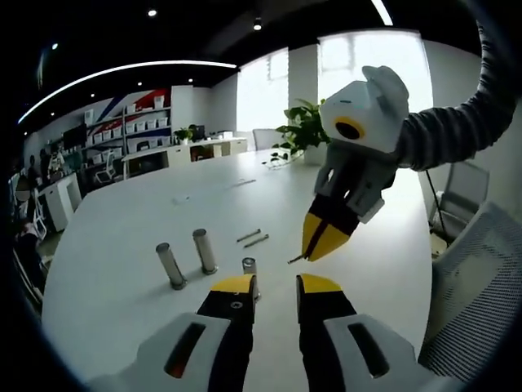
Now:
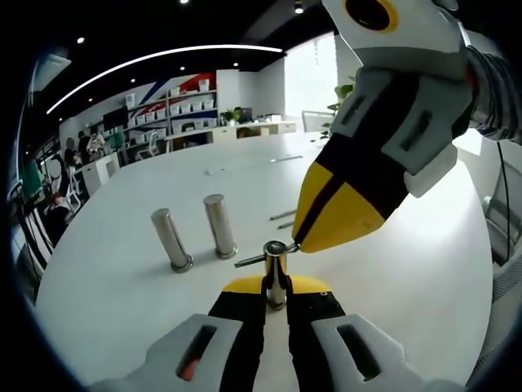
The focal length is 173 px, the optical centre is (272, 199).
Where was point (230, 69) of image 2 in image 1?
[184, 85]
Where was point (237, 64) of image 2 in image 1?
[192, 80]
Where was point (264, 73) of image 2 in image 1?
[218, 89]
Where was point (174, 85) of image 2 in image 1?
[130, 101]
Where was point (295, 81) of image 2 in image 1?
[247, 97]
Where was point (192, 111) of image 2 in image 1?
[147, 129]
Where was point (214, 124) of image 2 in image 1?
[167, 143]
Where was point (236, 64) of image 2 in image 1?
[190, 79]
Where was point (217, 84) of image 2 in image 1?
[171, 101]
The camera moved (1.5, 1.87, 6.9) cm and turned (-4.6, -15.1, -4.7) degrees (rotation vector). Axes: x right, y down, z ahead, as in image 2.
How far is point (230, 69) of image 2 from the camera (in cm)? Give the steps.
In image 1: (184, 85)
Lens distortion: too large to triangulate
Depth ≈ 430.2 cm
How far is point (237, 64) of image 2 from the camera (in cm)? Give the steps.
In image 1: (192, 80)
Lens distortion: too large to triangulate
Depth ≈ 424.6 cm
